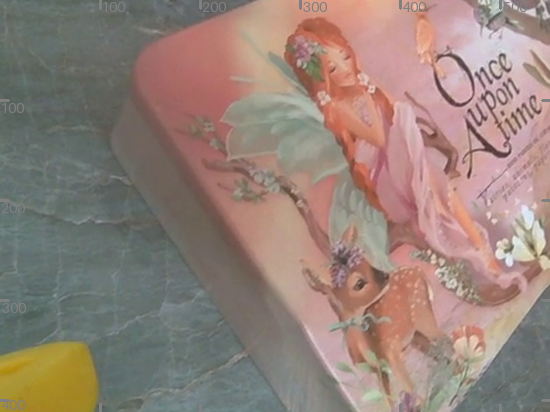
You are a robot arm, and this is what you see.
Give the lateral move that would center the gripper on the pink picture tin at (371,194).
About 1.0 centimeters to the right.
